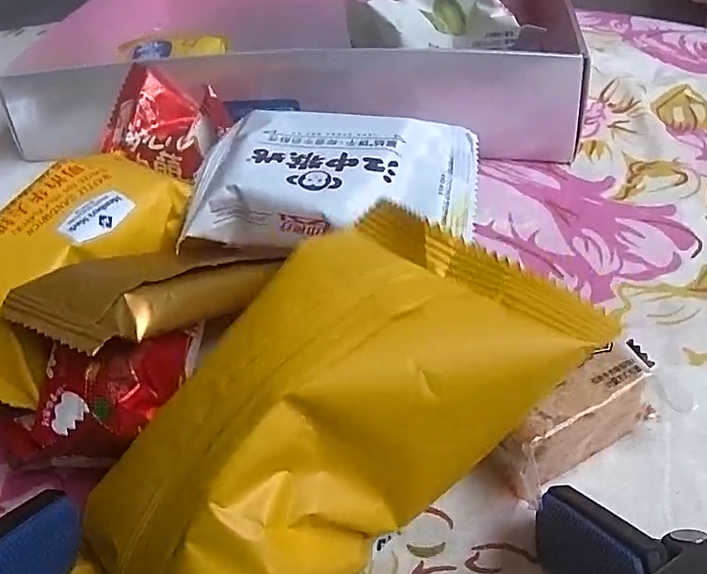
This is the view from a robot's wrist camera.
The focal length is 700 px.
> Distance from pixel (216,119) to pixel (71,93), in m?
0.082 m
> 0.1 m: is pixel (23,401) farther than that from the camera? (Y/N)
Y
> Distance of pixel (157,187) from the lens, in m?
0.207 m
> If you measured straight from pixel (143,53) to pixel (23,401) with a ruler, what would you get, in m?
0.231 m
> I'd like the distance from the camera to pixel (71,93). Use m.
0.281 m
> How big is the depth gap between pixel (216,119) and pixel (601,342), in m?
0.116 m
> Which is farther away in this picture, pixel (143,53) or pixel (338,270)?
Pixel (143,53)
